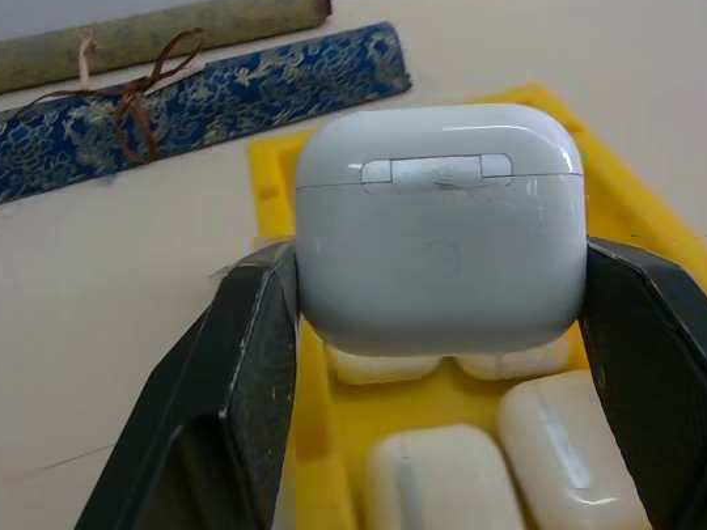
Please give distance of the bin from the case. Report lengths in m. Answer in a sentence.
I get 0.100 meters.

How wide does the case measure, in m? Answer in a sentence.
I'd estimate 0.051 meters.

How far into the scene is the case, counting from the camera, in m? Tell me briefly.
Around 0.087 meters.

